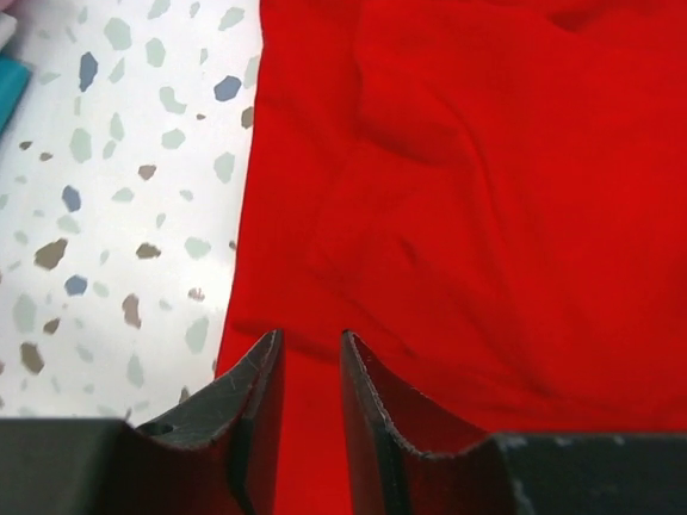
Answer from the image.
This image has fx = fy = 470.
> The gripper tips — how far from the red cloth at pixel [465, 197]? Roughly is fine.
approx. 4 inches
